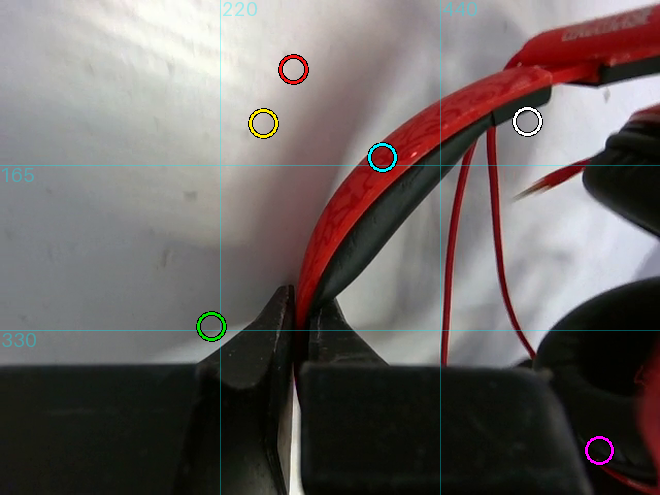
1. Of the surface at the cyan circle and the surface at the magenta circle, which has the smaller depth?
The surface at the cyan circle
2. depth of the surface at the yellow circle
11.4cm
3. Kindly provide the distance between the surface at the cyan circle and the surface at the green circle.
8.0cm
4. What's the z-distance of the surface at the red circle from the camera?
11.2cm
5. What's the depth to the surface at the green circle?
13.8cm
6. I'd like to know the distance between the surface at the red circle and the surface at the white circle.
13.2cm
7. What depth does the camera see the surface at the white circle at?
19.0cm
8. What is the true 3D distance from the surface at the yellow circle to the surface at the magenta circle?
15.4cm
